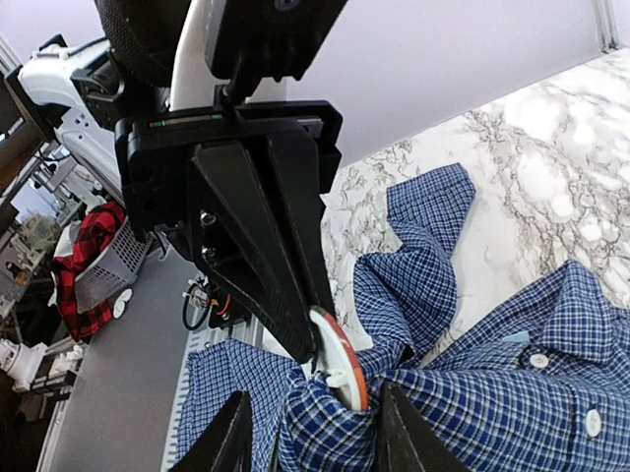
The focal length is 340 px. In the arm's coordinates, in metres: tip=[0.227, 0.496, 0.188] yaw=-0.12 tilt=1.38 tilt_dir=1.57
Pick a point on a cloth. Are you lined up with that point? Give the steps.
Cloth: pixel (506, 410)
Spot straight below the gripper: (310, 405)
Error right in the image ≈ 0.056 m
Error up in the image ≈ -0.004 m
Image right, in the arm's axes = (cos(yaw), sin(yaw)) = (cos(-0.12), sin(-0.12)) = (0.993, -0.120)
Image up, in the arm's axes = (-sin(yaw), cos(yaw)) = (0.120, 0.993)
Move = error right · image right + error up · image up = 0.056 · (0.993, -0.120) + (-0.004) · (0.120, 0.993) = (0.055, -0.011) m
Target = tip + move = (0.227, 0.496) + (0.055, -0.011) = (0.282, 0.485) m
Length of the move = √(0.055² + (-0.011)²) = 0.056 m
Lined up (within 0.02 m)? 0.056 ≥ 0.02, so no
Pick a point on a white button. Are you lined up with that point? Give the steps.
White button: pixel (538, 361)
Spot straight below the gripper: (310, 405)
Error right in the image ≈ 0.088 m
Error up in the image ≈ 0.037 m
Image right, in the arm's axes = (cos(yaw), sin(yaw)) = (cos(-0.12), sin(-0.12)) = (0.993, -0.120)
Image up, in the arm's axes = (-sin(yaw), cos(yaw)) = (0.120, 0.993)
Move = error right · image right + error up · image up = 0.088 · (0.993, -0.120) + 0.037 · (0.120, 0.993) = (0.092, 0.026) m
Target = tip + move = (0.227, 0.496) + (0.092, 0.026) = (0.319, 0.522) m
Length of the move = √(0.092² + 0.026²) = 0.096 m
Lined up (within 0.02 m)? 0.096 ≥ 0.02, so no
